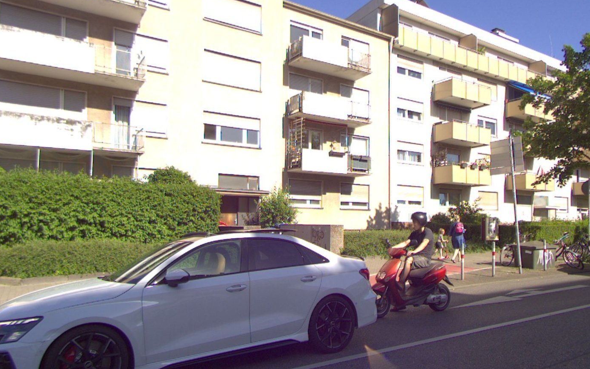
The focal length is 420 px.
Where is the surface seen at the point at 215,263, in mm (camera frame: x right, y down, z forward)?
(-906, 867, 4771)

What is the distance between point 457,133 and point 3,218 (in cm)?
2491

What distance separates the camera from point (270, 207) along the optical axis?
19309mm

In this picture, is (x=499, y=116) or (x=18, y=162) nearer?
(x=18, y=162)

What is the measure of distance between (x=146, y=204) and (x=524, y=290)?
10981mm

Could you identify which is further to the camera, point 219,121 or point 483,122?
point 483,122

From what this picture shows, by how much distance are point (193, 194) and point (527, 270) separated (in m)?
10.8

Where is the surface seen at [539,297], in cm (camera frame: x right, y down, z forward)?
(474, 210, 808)

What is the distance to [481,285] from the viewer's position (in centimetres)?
965

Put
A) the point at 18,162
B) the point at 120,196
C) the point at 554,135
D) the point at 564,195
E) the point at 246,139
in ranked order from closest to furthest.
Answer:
1. the point at 120,196
2. the point at 18,162
3. the point at 554,135
4. the point at 246,139
5. the point at 564,195

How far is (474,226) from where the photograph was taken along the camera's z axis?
21.1m

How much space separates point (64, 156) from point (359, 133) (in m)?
15.8

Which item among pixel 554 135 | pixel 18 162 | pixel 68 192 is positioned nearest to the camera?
pixel 68 192

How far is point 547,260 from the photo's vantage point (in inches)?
545

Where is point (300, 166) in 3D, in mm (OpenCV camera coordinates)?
(274, -826, 20970)

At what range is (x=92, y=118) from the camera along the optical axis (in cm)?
1701

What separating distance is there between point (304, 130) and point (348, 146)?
2888mm

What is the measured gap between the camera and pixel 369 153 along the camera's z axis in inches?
931

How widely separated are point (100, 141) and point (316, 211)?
11.5 m

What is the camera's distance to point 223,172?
66.2ft

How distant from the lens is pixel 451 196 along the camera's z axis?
98.6ft

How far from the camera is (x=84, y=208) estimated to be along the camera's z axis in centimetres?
1261

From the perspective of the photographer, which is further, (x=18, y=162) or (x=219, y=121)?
(x=219, y=121)
